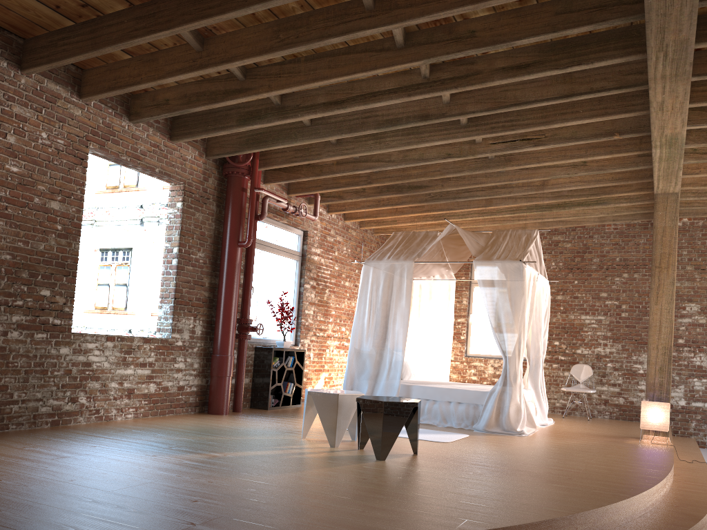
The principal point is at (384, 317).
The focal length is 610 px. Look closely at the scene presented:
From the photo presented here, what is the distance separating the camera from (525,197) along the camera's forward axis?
9.25m

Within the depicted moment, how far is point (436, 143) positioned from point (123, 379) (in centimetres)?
421

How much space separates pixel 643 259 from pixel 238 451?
25.8 ft

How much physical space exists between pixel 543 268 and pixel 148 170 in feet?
17.9

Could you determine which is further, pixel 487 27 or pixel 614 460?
pixel 614 460

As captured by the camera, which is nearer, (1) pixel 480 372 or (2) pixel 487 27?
(2) pixel 487 27

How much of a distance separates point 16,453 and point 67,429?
3.94 ft

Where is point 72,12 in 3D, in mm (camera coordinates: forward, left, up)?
(4820, 2472, 2414)

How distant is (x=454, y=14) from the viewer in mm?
4288

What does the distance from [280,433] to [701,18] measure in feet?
16.8

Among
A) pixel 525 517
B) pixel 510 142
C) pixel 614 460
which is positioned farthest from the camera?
pixel 510 142

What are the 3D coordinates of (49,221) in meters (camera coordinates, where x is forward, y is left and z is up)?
(5.53, 3.04, 0.88)

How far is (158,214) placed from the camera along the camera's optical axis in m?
21.4

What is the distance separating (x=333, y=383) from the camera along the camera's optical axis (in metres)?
10.4

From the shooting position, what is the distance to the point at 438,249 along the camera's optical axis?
914 cm

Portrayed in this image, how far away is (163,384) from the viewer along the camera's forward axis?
6874 mm

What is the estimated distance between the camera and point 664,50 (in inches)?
167

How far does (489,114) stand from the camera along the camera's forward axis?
6519mm

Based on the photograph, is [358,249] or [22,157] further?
[358,249]

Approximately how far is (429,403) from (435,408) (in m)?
0.11

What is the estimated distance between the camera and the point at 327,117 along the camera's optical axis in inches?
263

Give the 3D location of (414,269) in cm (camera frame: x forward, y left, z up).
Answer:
(954, -48, 76)

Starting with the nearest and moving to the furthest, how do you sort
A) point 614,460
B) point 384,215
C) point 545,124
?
1. point 614,460
2. point 545,124
3. point 384,215
